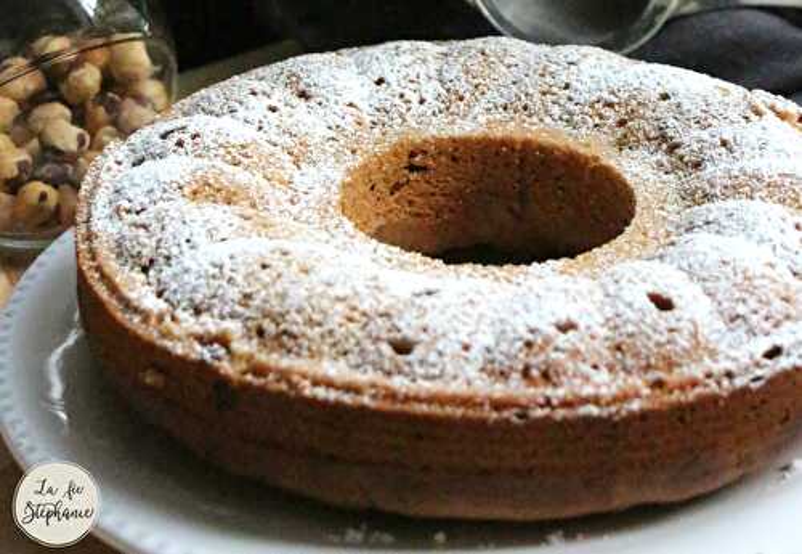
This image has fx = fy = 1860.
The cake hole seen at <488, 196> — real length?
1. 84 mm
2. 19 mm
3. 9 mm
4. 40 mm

1

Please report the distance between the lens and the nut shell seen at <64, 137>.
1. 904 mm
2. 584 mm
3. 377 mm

2

